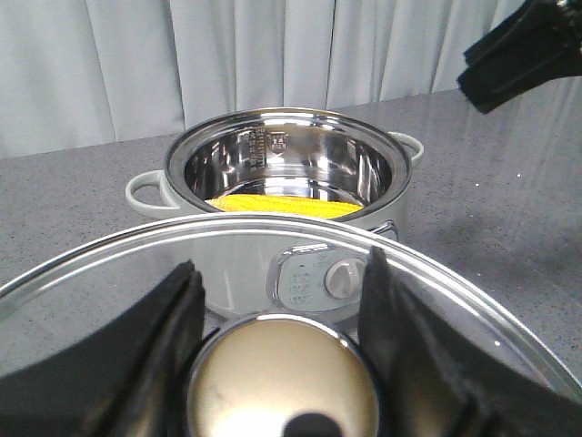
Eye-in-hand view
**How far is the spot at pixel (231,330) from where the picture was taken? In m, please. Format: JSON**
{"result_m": 0.10}

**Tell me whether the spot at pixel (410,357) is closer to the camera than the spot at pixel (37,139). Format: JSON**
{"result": true}

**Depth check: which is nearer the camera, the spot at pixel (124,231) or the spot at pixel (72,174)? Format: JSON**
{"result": "spot at pixel (124,231)"}

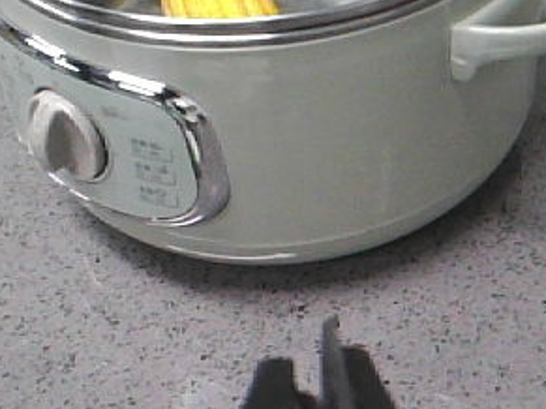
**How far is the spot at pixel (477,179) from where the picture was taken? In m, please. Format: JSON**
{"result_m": 0.40}

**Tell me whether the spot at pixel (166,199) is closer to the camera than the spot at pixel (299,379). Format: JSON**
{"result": false}

